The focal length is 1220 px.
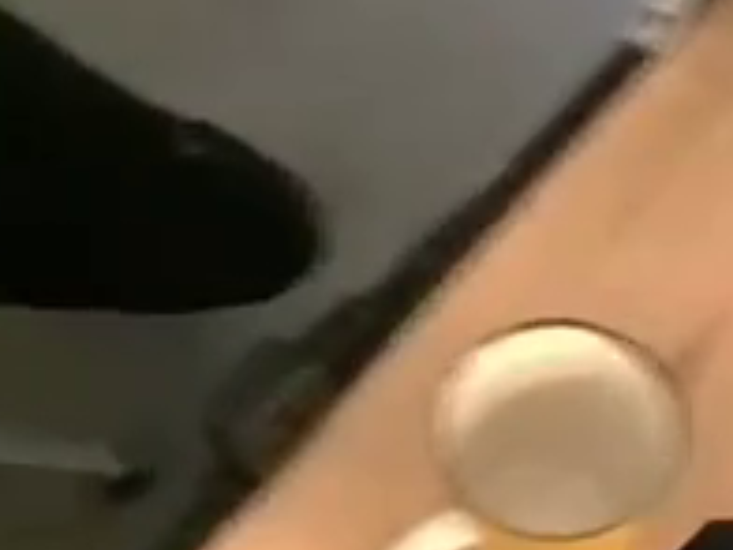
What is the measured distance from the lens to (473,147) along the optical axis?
1811 millimetres

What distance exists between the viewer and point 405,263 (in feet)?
2.12

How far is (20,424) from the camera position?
1.55m

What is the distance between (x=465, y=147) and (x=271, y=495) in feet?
4.20

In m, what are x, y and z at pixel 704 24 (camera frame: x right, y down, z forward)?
(0.207, -0.156, 0.737)

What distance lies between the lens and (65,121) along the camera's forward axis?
1.03 m

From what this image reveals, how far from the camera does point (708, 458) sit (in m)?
0.58

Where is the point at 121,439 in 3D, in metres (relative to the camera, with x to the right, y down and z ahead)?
(-0.270, 0.194, 1.532)

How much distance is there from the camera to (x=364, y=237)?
1726 millimetres

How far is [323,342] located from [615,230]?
0.602ft

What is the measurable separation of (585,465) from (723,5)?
1.312ft

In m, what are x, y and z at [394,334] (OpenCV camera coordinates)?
(0.016, 0.030, 0.621)

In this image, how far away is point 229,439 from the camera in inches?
21.47

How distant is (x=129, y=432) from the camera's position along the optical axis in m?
1.54

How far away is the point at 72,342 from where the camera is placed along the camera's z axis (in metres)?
1.61
